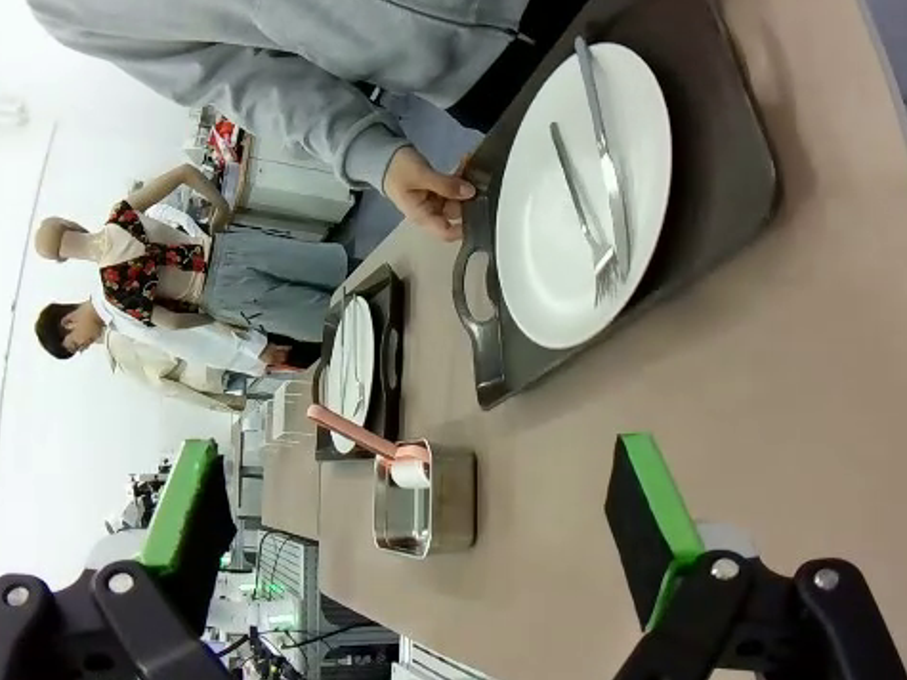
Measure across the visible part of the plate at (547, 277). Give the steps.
Real size ~ 25.4 cm
Opposite edges: (546, 347), (621, 47)
Size in the image = sqrt((621 - 546)**2 + (347 - 47)**2) = 309 px
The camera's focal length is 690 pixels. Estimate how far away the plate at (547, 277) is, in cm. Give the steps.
Distance from the camera = focal length * real size / size in the image = 690 * 25.4 / 309 = 56.7 cm
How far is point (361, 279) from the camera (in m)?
1.12
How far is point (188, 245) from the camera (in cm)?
231.7
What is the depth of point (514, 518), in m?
0.62
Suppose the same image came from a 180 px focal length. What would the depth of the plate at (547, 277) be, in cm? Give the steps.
Distance from the camera = focal length * real size / size in the image = 180 * 25.4 / 309 = 14.8 cm
